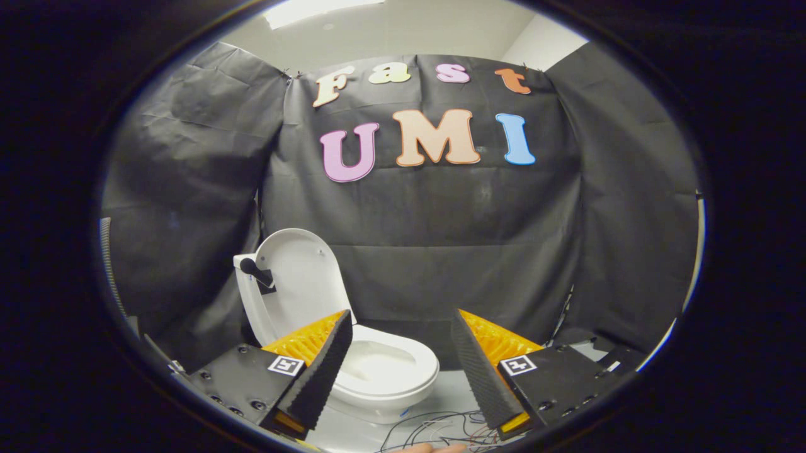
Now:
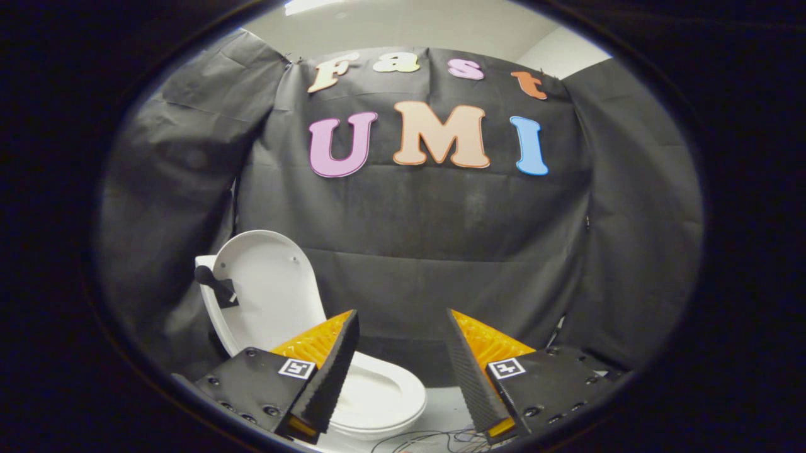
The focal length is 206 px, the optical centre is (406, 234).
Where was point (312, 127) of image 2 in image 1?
[323, 139]
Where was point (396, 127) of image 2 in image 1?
[396, 134]
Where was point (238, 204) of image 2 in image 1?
[263, 211]
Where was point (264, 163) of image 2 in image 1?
[283, 174]
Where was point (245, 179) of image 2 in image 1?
[267, 189]
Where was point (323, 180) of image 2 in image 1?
[338, 185]
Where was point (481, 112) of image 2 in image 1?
[469, 113]
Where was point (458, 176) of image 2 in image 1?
[453, 172]
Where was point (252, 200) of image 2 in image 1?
[276, 207]
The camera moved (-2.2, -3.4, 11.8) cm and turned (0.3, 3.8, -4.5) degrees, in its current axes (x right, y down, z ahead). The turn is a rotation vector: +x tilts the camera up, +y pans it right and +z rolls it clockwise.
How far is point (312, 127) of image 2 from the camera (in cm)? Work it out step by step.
Same point in image 1: (323, 139)
Lens distortion: too large to triangulate
Depth by eye: about 69.1 cm
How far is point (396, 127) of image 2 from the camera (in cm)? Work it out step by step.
Same point in image 1: (396, 134)
Lens distortion: too large to triangulate
Depth by eye: about 67.1 cm
